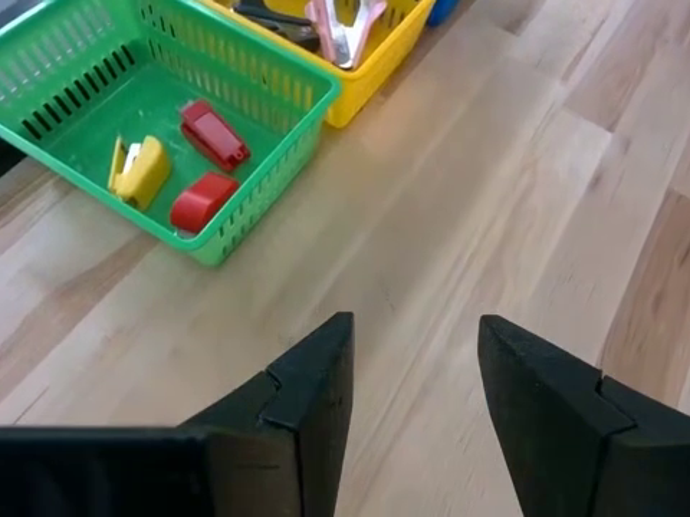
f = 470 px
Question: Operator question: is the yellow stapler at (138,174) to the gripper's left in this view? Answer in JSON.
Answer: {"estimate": true}

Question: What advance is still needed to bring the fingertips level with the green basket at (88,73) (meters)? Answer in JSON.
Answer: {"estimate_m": 0.184}

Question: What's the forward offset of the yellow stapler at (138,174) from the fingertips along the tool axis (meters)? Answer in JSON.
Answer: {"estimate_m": 0.140}

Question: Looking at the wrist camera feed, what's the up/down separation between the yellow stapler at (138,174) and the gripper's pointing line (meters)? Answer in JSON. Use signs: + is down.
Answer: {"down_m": -0.017}

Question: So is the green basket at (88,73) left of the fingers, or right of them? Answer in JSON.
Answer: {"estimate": "left"}

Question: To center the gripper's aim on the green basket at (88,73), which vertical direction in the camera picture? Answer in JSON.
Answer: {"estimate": "up"}

